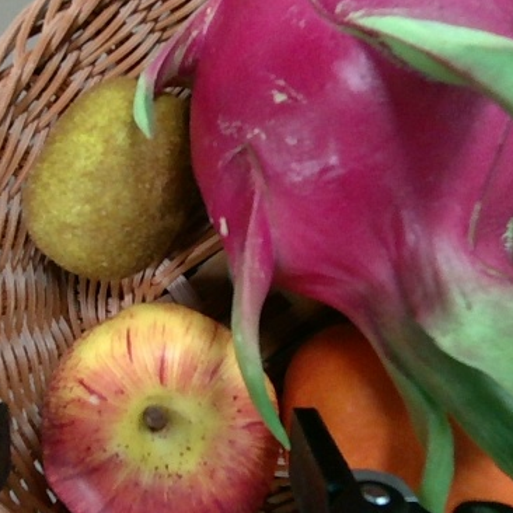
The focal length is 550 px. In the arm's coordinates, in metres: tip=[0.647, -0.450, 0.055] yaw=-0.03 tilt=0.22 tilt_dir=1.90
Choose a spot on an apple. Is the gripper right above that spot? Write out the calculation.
Apple: pixel (159, 429)
Going straight down, the gripper lands at: (149, 444)
Offset right in the picture ≈ 0.005 m
Offset up in the picture ≈ 0.008 m
Picture right, in the arm's axes = (cos(yaw), sin(yaw)) = (cos(-0.03), sin(-0.03)) = (1.000, -0.030)
Picture up, in the arm's axes = (-sin(yaw), cos(yaw)) = (0.030, 1.000)
Move = offset right × picture right + offset up × picture up = 0.005 × (1.000, -0.030) + 0.008 × (0.030, 1.000) = (0.005, 0.008) m
Target = tip + move = (0.647, -0.450) + (0.005, 0.008) = (0.652, -0.442) m
Length of the move = √(0.005² + 0.008²) = 0.009 m
Lined up (within 0.02 m)? 0.009 < 0.02, so yes
